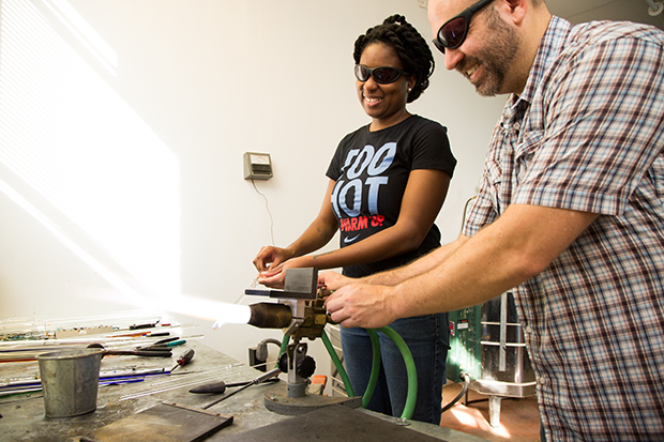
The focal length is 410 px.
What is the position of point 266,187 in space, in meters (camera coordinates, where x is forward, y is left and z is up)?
(2.73, 0.44, 0.22)

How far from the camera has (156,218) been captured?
2379 millimetres

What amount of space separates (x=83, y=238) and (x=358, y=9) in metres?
2.58

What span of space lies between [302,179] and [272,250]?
4.63 feet

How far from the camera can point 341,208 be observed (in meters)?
1.46

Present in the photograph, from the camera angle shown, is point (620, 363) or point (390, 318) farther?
point (390, 318)

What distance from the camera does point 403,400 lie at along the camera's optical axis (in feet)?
3.78

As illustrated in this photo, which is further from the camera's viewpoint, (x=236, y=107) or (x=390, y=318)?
(x=236, y=107)

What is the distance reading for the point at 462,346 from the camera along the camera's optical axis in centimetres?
288

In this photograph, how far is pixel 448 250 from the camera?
106 centimetres

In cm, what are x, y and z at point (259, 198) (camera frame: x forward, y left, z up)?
(270, 48, 15)

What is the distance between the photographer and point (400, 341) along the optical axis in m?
1.02

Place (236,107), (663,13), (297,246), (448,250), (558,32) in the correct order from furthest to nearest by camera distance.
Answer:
(663,13) > (236,107) > (297,246) > (448,250) > (558,32)

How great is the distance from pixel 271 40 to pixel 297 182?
3.21 feet

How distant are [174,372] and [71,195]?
1436 mm

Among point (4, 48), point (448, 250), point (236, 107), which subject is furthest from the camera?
point (236, 107)

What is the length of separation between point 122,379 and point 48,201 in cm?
141

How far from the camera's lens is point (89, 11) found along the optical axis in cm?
225

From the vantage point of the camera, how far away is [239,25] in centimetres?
268

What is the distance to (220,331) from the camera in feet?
8.18

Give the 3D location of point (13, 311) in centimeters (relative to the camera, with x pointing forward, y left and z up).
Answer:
(203, 157, -45)

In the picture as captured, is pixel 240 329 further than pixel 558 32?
Yes

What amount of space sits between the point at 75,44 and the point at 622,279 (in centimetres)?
264
